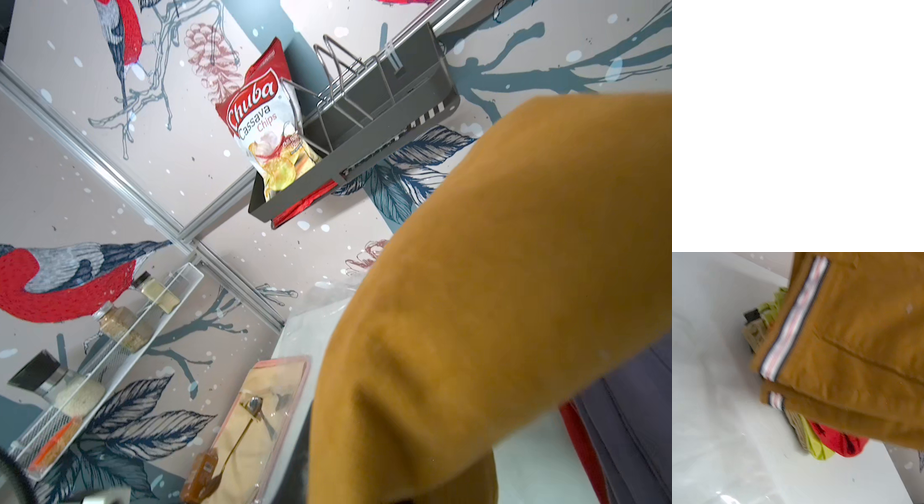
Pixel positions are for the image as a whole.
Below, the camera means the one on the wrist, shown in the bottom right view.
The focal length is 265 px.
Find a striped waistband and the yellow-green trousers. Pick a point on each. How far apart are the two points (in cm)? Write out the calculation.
Striped waistband: pixel (800, 309), depth: about 25.0 cm
Yellow-green trousers: pixel (815, 449), depth: about 44.3 cm
Difference across the image: about 15.6 cm
Depth difference = 44.3 - 25.0 = 19.3 cm
Total distance = sqrt(difference across the image^2 + depth difference^2) = sqrt(15.6^2 + 19.3^2) = 24.8 cm
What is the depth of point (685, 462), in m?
0.321
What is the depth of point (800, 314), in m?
0.250
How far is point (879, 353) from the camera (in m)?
0.226
